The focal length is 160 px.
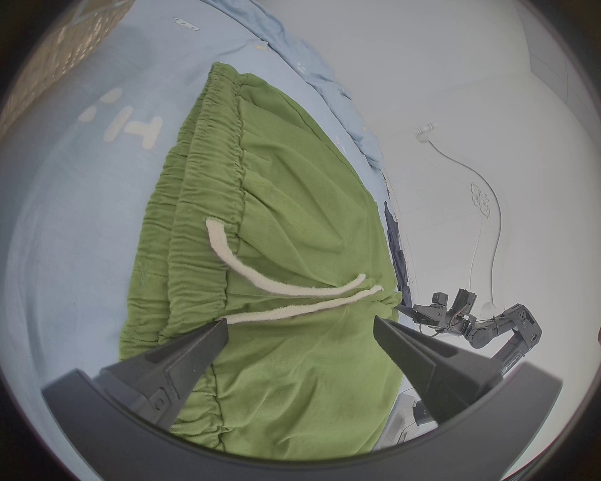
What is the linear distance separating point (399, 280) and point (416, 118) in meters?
1.453

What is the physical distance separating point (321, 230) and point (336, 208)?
34mm

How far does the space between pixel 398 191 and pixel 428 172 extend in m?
0.245

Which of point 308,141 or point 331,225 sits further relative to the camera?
point 308,141

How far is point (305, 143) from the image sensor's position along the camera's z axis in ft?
0.608

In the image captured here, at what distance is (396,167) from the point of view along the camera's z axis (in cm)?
102.4

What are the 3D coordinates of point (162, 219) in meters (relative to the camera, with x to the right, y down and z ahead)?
(-0.067, -0.011, 0.064)

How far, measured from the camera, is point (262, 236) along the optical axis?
0.088 meters

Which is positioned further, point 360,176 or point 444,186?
point 444,186

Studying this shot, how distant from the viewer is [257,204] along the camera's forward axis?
8.6cm

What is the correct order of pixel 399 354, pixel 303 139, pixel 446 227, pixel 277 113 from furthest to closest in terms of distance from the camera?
pixel 446 227 → pixel 303 139 → pixel 277 113 → pixel 399 354

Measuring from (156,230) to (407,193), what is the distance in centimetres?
120.3

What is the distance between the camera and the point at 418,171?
89.7 centimetres

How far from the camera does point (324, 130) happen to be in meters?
0.305

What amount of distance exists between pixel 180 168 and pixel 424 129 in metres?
1.571

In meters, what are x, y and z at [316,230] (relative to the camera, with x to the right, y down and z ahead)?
(0.012, -0.008, 0.118)

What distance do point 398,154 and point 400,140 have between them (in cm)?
15.1

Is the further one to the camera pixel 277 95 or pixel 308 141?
pixel 308 141

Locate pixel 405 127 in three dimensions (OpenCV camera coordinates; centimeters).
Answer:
(89.6, -97.4, 106.1)

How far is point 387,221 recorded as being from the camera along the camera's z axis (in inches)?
23.70

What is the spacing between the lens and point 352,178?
0.981 feet

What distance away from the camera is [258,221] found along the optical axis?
0.085 m

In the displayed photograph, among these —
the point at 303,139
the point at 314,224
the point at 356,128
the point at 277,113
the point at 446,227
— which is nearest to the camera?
the point at 314,224
